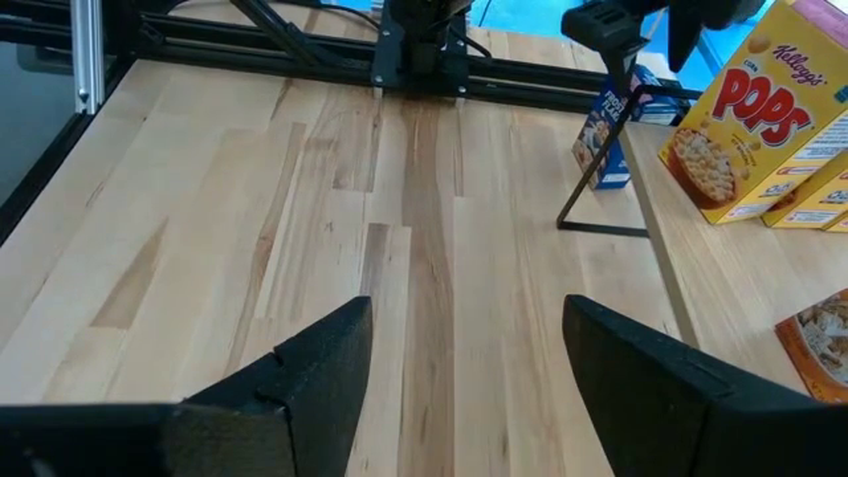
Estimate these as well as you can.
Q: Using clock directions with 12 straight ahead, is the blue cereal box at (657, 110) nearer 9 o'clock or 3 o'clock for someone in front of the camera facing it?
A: 9 o'clock
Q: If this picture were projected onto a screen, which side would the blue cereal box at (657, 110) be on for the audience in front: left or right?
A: right
